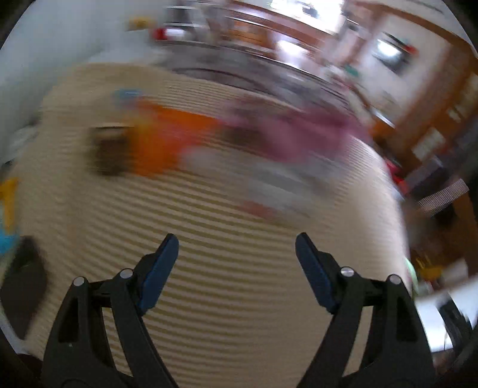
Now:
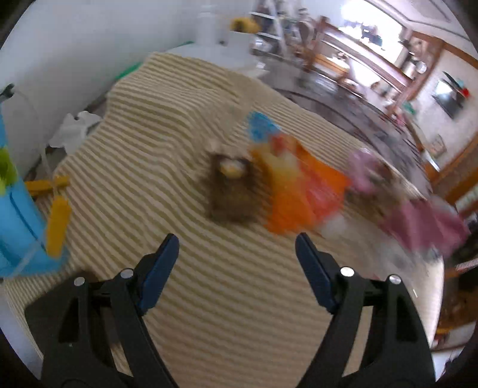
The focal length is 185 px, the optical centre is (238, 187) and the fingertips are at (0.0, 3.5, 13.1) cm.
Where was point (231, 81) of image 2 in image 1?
[126, 72]
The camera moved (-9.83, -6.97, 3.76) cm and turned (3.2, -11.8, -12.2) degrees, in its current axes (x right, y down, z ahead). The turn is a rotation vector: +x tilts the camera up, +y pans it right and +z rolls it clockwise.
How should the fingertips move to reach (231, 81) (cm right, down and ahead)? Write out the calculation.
Match in image 1: (126, 72)
Lens distortion: too large to triangulate
Depth ≈ 27.3 cm
Right of the camera ≈ -1.0 cm
Down from the camera ≈ -17.9 cm
Offset = (right, down, depth) − fingertips = (-1.0, -17.9, 27.3) − (0.0, 3.5, 13.1) = (-1.0, -21.4, 14.2) cm
Would the fingertips close on that exact spot? no
